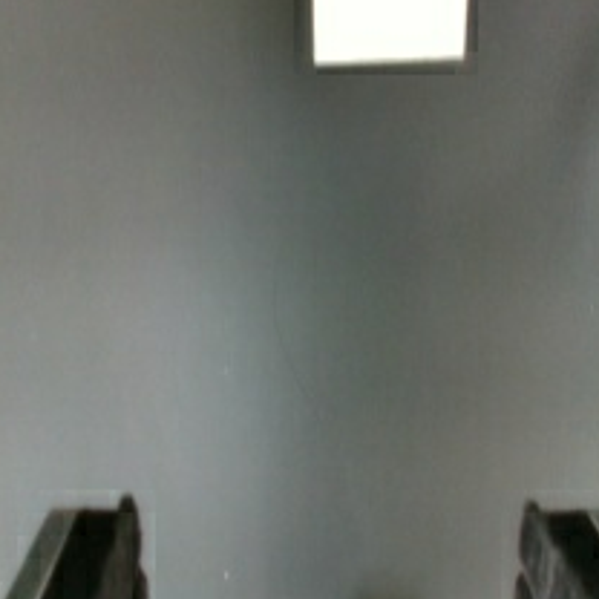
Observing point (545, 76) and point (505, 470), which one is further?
point (505, 470)

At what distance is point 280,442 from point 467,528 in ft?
0.221

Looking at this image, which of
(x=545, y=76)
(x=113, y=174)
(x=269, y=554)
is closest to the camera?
(x=545, y=76)

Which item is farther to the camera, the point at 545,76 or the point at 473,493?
the point at 473,493

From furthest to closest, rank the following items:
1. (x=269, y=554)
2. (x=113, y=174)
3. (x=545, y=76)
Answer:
1. (x=269, y=554)
2. (x=113, y=174)
3. (x=545, y=76)

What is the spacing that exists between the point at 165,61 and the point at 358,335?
7.6cm

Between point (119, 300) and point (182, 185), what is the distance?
34mm

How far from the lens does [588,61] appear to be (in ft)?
0.399

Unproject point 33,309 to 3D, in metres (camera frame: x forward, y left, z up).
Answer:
(0.159, 0.093, -0.002)

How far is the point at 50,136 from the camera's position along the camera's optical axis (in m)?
0.143

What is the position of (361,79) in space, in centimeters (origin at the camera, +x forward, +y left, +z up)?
(12.9, -1.8, 3.5)

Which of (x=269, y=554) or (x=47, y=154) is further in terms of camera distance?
(x=269, y=554)

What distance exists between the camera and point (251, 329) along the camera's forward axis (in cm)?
15.1

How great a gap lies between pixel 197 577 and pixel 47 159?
10.0 centimetres

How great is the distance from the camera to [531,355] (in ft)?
0.469

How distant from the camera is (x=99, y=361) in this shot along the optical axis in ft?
0.527

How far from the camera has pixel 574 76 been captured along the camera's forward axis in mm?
123

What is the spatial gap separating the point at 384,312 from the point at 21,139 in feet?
0.392

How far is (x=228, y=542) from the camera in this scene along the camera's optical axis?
17.2 cm

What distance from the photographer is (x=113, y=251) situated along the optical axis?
0.493 feet

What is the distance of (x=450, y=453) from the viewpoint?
154 millimetres

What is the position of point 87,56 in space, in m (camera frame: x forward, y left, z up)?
(0.136, 0.063, 0.041)
